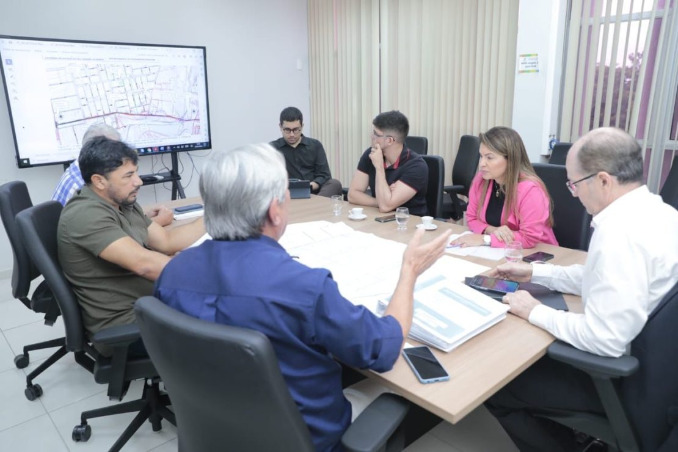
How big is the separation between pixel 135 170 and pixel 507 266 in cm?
159

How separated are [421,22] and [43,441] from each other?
4.40m

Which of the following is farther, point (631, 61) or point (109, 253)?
point (631, 61)

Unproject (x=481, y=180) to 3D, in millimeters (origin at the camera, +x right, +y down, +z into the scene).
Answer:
(787, -251, 2561)

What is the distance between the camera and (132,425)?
6.43 ft

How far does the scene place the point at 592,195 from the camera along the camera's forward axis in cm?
149

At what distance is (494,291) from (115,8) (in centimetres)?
424

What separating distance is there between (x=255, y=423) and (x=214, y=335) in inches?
9.4

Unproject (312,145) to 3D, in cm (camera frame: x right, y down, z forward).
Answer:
(-26, -79, 454)

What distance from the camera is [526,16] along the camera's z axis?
3.75m

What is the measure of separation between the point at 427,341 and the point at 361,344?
0.35 metres

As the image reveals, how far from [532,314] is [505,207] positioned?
40.0 inches

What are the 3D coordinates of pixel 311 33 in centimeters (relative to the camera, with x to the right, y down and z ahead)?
(-33, -232, 561)

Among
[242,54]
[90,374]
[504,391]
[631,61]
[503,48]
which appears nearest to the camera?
[504,391]

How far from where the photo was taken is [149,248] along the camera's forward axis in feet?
7.50

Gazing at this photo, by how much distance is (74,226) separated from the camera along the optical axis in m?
1.72

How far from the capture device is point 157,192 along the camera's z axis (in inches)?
187

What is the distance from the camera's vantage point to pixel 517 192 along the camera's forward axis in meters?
2.29

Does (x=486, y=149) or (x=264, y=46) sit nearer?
(x=486, y=149)

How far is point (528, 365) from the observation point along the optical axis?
1.26 metres

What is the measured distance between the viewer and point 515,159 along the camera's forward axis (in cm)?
229

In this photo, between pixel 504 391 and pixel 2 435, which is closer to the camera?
pixel 504 391

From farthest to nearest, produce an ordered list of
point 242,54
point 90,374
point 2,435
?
point 242,54 → point 90,374 → point 2,435
